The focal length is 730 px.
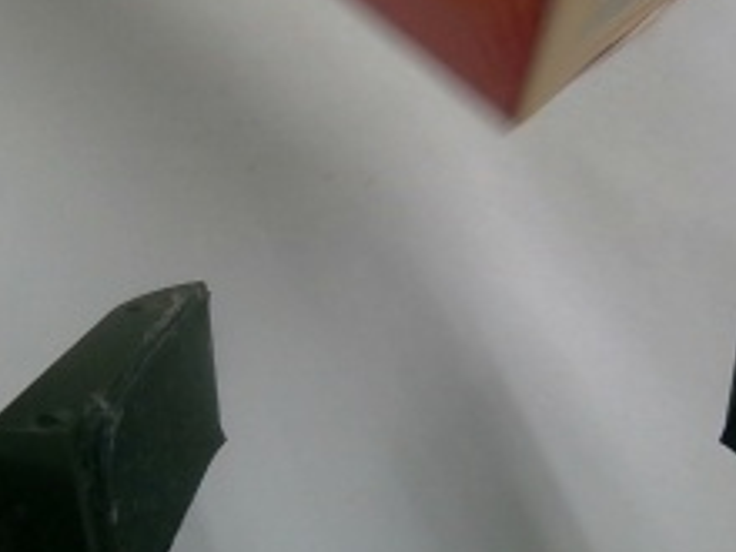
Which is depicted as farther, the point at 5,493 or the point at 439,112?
the point at 439,112

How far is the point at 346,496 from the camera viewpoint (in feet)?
0.492

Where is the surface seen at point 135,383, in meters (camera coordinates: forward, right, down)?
(0.075, -0.023, 0.011)

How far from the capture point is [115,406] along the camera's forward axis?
0.232 feet

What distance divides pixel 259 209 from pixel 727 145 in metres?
0.123

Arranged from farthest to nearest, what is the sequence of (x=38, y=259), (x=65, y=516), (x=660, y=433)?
(x=38, y=259) → (x=660, y=433) → (x=65, y=516)

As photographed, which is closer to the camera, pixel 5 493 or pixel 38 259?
pixel 5 493

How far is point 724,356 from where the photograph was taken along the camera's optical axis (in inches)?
6.34

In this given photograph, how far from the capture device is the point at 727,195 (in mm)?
180

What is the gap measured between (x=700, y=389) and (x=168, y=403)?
0.403 feet

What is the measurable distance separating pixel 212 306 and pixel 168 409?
86 mm

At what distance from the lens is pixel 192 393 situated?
9.3 cm

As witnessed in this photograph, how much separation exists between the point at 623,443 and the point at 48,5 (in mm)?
190

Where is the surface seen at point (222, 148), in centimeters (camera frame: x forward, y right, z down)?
(18.8, -3.6, -3.2)

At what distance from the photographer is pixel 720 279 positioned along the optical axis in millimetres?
170

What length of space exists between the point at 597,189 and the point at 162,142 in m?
0.110

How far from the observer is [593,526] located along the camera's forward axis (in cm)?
14.6

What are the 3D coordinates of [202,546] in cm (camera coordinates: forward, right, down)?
(14.6, -3.3, 5.4)

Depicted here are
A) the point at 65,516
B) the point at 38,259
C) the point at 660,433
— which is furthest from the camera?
the point at 38,259

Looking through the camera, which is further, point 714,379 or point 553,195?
point 553,195

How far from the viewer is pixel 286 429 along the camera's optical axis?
0.156m

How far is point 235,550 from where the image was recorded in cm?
14.6
